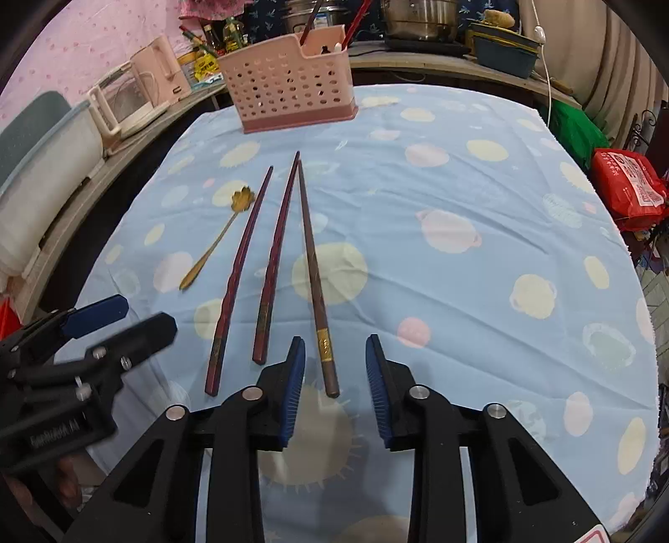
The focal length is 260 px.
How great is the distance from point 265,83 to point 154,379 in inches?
14.78

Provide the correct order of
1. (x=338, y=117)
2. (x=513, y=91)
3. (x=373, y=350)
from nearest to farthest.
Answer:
(x=373, y=350)
(x=338, y=117)
(x=513, y=91)

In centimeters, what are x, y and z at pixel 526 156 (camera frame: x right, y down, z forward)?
(23.0, -15.1, 22.3)

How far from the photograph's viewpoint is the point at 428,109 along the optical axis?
31.0cm

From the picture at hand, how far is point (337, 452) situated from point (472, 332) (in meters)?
0.103

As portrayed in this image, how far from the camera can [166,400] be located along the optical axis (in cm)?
14.3

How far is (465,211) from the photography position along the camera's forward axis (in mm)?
189

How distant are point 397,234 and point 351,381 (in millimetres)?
109

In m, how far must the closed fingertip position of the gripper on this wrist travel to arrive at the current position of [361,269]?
0.066

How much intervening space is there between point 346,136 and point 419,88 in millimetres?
257

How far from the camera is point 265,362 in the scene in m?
0.150

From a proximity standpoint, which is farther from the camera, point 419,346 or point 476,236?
point 476,236

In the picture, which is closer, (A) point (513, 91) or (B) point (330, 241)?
(B) point (330, 241)

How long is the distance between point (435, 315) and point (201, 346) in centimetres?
15.9

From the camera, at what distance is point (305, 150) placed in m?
0.279

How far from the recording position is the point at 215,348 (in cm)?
15.7

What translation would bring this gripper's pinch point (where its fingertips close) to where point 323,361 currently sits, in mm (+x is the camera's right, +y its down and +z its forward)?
(-8, 9, 14)

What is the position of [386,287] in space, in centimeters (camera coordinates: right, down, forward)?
(3.2, 0.5, 16.4)

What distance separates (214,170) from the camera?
0.303 m

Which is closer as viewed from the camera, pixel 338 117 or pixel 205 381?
pixel 205 381

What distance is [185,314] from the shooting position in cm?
18.1

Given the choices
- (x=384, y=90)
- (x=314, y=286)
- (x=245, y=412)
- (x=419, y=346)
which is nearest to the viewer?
(x=245, y=412)

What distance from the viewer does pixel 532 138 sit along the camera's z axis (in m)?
0.248

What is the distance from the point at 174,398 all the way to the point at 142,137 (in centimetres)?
53.5

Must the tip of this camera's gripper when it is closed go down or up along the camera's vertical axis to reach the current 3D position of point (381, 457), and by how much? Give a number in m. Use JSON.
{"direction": "down", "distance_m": 0.056}

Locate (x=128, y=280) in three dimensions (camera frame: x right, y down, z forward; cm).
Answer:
(-22.8, -0.1, 21.8)

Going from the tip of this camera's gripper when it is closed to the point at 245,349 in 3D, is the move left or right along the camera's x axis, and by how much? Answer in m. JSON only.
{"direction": "left", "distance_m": 0.060}
